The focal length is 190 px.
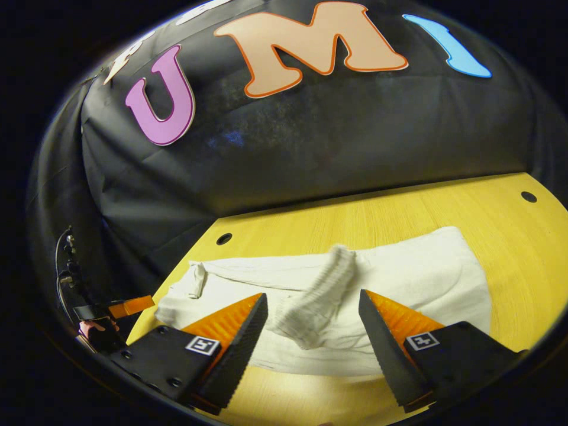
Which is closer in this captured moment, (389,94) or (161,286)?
(389,94)

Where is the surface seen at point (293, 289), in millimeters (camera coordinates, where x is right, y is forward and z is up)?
(13, 285, -140)

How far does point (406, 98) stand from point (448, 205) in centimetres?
29.4

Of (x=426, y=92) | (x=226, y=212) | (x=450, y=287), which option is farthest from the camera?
(x=226, y=212)

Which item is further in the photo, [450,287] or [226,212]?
[226,212]

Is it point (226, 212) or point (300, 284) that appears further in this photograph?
point (226, 212)

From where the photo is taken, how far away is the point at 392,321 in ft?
0.267

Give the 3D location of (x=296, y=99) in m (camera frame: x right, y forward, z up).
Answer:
(0.018, 0.346, 0.283)

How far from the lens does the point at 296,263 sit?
13.37 inches

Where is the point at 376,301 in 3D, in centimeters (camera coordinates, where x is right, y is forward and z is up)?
(6.4, 11.0, -7.2)

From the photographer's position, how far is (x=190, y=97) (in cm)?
35.8

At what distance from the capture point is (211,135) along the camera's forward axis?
445 millimetres

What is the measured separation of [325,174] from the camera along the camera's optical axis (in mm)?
469

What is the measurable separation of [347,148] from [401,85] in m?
0.229

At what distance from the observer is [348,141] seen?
1.279 ft

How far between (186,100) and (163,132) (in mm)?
142

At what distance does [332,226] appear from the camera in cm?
43.7

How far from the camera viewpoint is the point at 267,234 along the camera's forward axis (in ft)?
1.698

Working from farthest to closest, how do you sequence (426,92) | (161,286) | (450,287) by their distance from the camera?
(161,286)
(426,92)
(450,287)

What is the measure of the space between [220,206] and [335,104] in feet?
1.656

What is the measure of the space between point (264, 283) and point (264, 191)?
319 millimetres

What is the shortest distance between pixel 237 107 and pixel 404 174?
0.455 m

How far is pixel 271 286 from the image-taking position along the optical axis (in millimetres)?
309
